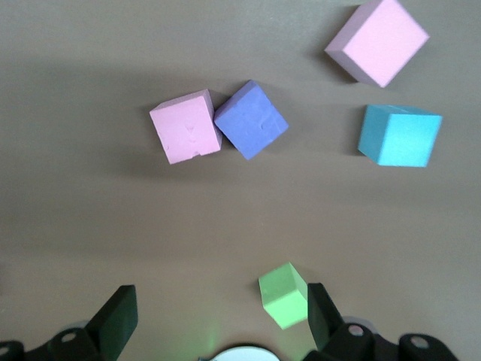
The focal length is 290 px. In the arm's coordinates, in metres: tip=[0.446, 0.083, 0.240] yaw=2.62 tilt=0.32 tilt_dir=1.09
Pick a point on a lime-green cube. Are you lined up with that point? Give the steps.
Lime-green cube: pixel (283, 295)
Where the gripper would land: (229, 149)
Gap right in the picture ≈ 0.075 m
Gap up in the picture ≈ -0.209 m
Picture right, in the arm's axes = (cos(yaw), sin(yaw)) = (cos(2.62), sin(2.62)) = (-0.867, 0.498)
Picture up, in the arm's axes = (-sin(yaw), cos(yaw)) = (-0.498, -0.867)
Move = gap right · picture right + gap up · picture up = 0.075 · (-0.867, 0.498) + (-0.209) · (-0.498, -0.867) = (0.039, 0.219) m
Goal = tip + move = (0.446, 0.083) + (0.039, 0.219) = (0.485, 0.302) m
Length of the move = √(0.039² + 0.219²) = 0.222 m
Lined up (within 0.02 m)? 0.222 ≥ 0.02, so no
